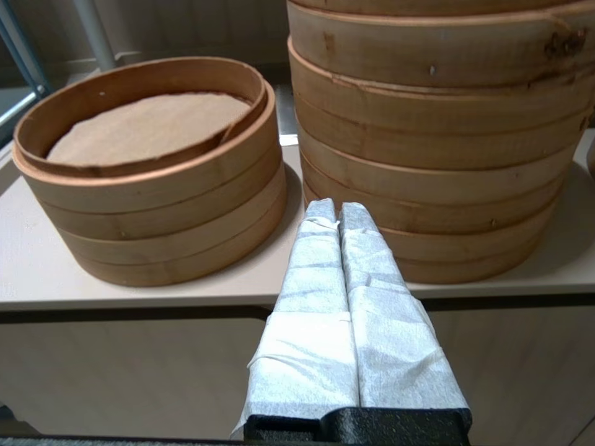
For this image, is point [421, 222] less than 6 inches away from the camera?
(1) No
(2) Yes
(1) No
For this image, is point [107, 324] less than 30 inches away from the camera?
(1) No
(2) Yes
(2) Yes
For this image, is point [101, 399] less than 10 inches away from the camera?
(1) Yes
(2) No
(2) No
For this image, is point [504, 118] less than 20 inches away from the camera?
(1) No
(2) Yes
(2) Yes
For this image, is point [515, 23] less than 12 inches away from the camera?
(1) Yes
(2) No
(1) Yes
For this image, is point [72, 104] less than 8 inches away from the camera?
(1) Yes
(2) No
(2) No
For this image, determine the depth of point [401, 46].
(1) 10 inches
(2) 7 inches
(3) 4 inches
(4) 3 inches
(1) 10 inches
